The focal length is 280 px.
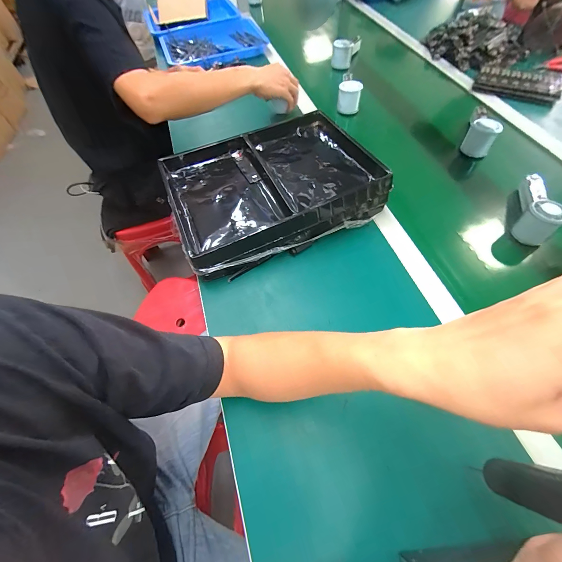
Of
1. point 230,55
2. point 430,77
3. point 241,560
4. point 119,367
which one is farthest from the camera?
point 430,77

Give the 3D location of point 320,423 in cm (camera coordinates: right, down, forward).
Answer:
(5.5, 20.2, 39.7)

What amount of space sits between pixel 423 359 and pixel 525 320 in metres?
0.063

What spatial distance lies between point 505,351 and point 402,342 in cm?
6.1

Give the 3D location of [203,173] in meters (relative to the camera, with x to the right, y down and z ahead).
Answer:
(-0.161, -0.223, 0.580)

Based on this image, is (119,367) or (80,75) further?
(80,75)

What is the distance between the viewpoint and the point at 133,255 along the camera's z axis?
1.009 metres

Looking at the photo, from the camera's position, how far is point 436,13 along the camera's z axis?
1.237 meters

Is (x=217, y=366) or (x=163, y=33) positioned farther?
(x=163, y=33)

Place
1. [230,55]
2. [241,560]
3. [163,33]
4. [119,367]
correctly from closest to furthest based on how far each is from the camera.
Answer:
[119,367]
[241,560]
[230,55]
[163,33]

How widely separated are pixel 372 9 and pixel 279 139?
1.062 meters

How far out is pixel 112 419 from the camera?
0.276m

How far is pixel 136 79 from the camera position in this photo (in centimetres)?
51.2

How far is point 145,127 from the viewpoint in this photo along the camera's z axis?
73.4 cm

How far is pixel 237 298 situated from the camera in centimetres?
47.8

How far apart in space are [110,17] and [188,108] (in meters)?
0.181

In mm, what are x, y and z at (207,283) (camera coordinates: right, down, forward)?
(-124, 4, 473)

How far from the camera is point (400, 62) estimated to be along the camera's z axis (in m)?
1.554

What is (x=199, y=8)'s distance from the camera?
1217 mm

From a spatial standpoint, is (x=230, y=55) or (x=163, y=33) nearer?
(x=230, y=55)

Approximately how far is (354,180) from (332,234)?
11.0cm

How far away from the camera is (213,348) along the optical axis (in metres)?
0.314

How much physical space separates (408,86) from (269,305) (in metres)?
1.876
